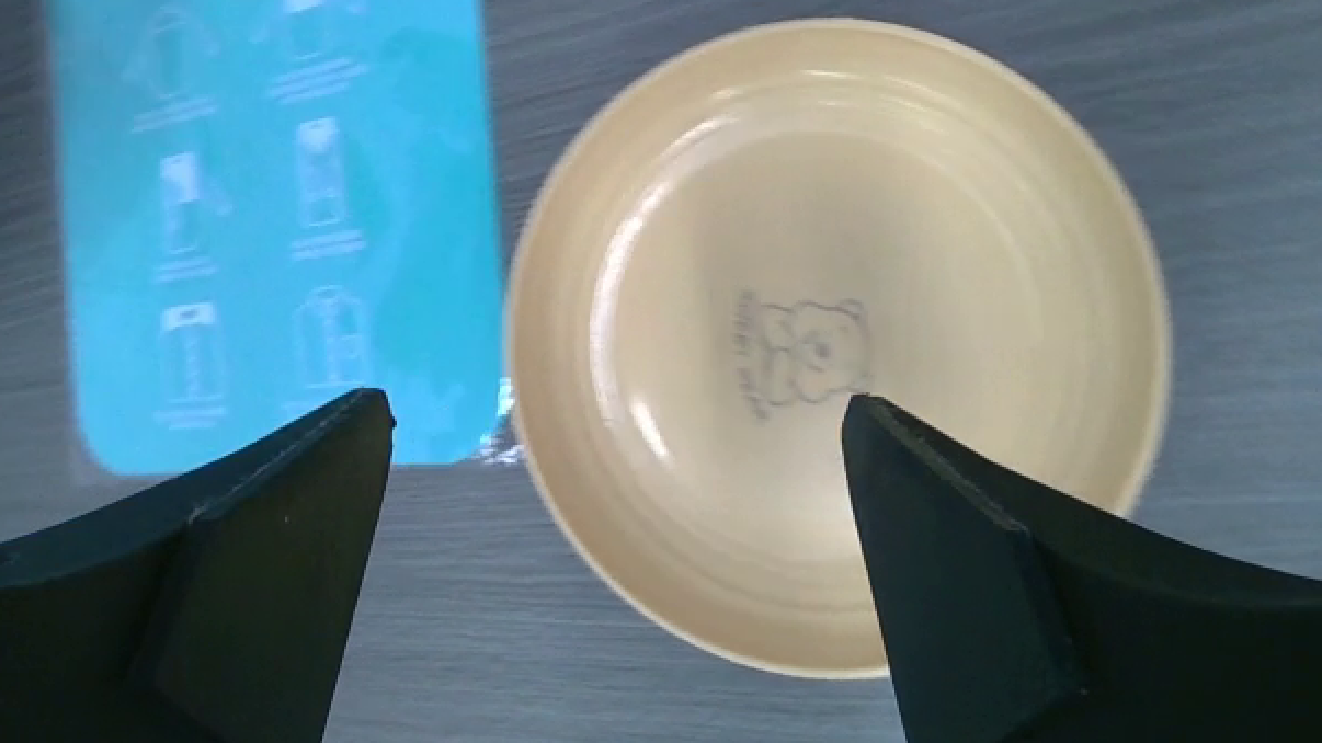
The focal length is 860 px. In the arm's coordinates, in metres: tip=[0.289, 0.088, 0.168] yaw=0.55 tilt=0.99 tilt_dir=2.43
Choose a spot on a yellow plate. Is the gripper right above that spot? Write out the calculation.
Yellow plate: pixel (816, 211)
Going straight down, the gripper lands at: (805, 380)
Offset right in the image: about 0.005 m
Offset up in the image: about 0.054 m
Image right, in the arm's axes = (cos(yaw), sin(yaw)) = (cos(0.55), sin(0.55)) = (0.853, 0.523)
Image up, in the arm's axes = (-sin(yaw), cos(yaw)) = (-0.523, 0.853)
Move = offset right * image right + offset up * image up = 0.005 * (0.853, 0.523) + 0.054 * (-0.523, 0.853) = (-0.024, 0.049) m
Target = tip + move = (0.289, 0.088) + (-0.024, 0.049) = (0.265, 0.137) m
Length of the move = sqrt((-0.024)^2 + 0.049^2) = 0.055 m
Lined up (within 0.02 m)? 0.055 >= 0.02, so no
